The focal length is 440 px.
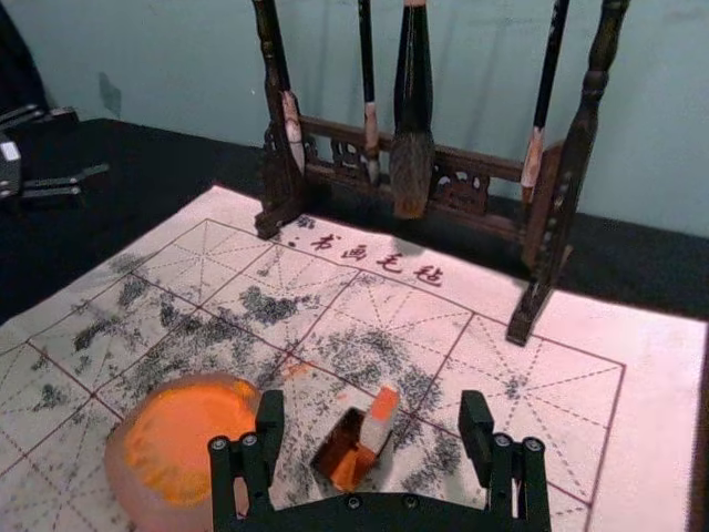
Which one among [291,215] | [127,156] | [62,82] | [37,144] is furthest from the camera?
[62,82]

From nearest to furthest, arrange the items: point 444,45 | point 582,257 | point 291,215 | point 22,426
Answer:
point 22,426 < point 582,257 < point 444,45 < point 291,215

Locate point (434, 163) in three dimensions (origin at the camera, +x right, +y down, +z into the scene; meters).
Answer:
(0.060, -0.074, 0.315)

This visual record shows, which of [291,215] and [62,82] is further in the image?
[62,82]

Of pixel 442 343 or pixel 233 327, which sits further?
pixel 233 327

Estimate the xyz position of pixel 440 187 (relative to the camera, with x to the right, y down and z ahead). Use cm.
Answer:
(6.6, -5.9, 32.8)

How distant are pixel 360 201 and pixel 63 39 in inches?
24.08

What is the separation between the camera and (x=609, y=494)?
22.1 cm

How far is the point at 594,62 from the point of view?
0.22m

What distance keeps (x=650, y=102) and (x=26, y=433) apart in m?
0.50

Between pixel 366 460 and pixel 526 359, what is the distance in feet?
0.46

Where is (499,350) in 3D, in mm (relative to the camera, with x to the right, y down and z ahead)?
(100, 57, 296)

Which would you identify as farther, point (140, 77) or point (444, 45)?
point (140, 77)

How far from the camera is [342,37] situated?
0.44 metres

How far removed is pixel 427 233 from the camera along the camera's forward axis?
40.0 centimetres

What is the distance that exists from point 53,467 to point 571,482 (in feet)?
0.99

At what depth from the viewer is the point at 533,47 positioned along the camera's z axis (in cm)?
35.1

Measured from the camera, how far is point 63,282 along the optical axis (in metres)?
0.41

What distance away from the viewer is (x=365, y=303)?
342 millimetres

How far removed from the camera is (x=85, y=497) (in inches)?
9.84

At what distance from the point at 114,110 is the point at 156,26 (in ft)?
0.76

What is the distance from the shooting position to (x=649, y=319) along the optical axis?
297mm

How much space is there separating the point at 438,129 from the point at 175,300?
0.30 meters
